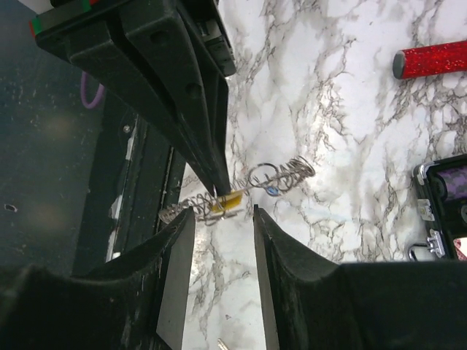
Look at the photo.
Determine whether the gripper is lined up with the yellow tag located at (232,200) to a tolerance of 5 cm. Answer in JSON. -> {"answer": true}
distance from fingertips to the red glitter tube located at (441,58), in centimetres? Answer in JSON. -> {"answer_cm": 39.9}
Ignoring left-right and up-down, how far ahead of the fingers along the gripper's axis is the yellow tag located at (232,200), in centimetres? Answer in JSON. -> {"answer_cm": 3.6}
